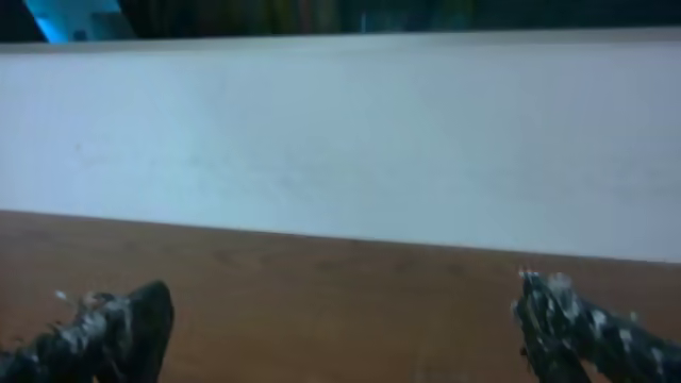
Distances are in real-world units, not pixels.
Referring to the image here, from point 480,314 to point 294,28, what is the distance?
558 mm

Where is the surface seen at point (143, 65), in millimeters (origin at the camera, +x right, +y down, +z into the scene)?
(-356, -228, 627)

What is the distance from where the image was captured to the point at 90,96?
66.8 cm

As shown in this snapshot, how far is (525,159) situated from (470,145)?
0.091 m

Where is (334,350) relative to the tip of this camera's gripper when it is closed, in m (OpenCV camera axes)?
(-0.003, 0.161, 0.326)

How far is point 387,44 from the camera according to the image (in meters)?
0.554

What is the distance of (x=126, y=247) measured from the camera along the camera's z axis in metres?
0.651

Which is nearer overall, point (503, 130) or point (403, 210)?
point (503, 130)

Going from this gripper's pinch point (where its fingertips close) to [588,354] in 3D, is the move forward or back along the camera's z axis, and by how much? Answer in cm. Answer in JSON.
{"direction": "back", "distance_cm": 2.6}

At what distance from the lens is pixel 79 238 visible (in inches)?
26.94

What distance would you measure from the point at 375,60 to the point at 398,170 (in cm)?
18.8

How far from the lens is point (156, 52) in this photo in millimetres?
619

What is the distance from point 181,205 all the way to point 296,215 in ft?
0.809

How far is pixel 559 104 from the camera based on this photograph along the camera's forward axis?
1.751ft

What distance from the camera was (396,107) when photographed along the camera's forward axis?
57.1 centimetres

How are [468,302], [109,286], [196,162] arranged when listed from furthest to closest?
[196,162] > [109,286] > [468,302]

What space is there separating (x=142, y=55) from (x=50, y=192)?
405 mm

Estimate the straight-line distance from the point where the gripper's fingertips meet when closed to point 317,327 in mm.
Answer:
392

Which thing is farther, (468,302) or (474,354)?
(468,302)

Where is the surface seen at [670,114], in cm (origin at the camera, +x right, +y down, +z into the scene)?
(50.0, -11.4, 51.4)

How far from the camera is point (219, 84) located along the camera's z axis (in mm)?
612

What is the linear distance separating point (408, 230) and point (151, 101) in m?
0.538

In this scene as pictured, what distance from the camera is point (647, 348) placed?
6.1cm

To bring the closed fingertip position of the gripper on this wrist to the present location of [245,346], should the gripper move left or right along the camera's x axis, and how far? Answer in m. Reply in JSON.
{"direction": "left", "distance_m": 0.114}

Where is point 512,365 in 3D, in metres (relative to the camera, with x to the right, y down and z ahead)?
(0.203, 0.204, 0.397)

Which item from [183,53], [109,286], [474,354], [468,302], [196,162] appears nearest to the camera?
[474,354]
